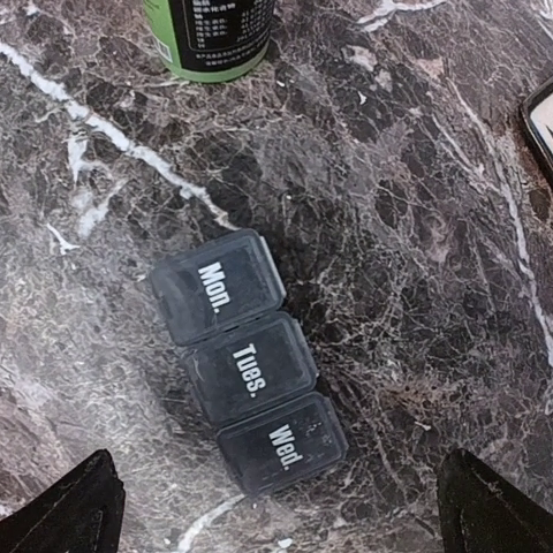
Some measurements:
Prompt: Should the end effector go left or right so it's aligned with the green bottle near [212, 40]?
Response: left

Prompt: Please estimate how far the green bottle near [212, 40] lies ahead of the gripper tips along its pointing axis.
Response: about 3.1 in

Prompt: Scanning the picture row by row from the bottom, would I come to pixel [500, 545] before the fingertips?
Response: yes

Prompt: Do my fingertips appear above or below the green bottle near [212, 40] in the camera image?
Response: below

